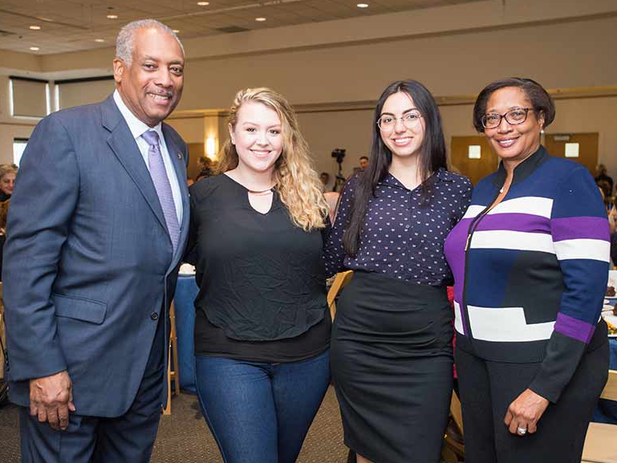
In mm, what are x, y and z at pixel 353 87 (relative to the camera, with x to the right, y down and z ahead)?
(944, -3015, 13842)

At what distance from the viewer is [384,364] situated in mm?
2243

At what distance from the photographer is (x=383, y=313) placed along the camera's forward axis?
87.3 inches

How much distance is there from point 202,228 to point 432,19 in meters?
11.2

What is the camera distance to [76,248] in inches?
72.3

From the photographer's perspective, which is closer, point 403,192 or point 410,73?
point 403,192

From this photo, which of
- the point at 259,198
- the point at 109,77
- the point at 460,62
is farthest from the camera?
the point at 109,77

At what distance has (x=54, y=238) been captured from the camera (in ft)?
5.85

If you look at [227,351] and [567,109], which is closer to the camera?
[227,351]

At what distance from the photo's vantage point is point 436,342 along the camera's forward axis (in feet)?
7.25

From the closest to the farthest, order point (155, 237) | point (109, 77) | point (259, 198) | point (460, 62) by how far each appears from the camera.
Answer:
point (155, 237)
point (259, 198)
point (460, 62)
point (109, 77)

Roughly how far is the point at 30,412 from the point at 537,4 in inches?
449

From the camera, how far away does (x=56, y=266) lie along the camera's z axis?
5.91ft

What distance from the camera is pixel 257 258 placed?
7.09 feet

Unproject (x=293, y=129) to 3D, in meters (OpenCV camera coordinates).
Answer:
(-0.05, -0.37, 2.36)

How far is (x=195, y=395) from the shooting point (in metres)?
4.88

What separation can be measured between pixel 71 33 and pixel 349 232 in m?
14.2

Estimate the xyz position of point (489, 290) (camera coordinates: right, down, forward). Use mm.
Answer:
(549, 181, 2000)

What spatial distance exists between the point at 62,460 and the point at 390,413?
105cm

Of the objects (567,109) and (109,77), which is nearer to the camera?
(567,109)

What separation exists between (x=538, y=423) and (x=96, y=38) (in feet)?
50.4

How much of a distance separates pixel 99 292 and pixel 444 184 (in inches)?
48.2

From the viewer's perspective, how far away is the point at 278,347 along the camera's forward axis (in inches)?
84.6
